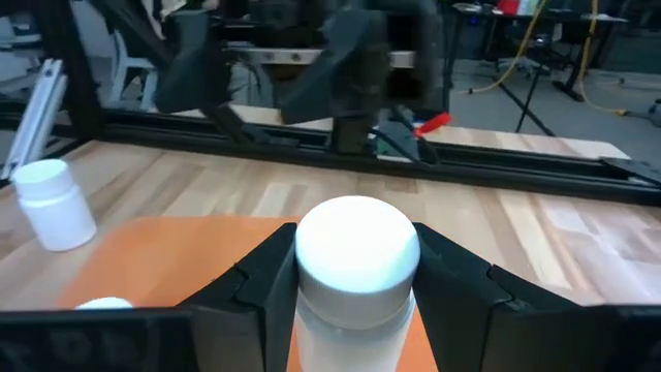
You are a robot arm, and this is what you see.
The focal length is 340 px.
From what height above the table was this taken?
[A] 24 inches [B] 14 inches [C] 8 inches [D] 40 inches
C
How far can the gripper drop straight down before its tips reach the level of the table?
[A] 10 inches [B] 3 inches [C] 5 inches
C
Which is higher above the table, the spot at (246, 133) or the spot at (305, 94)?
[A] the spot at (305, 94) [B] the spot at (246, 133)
A
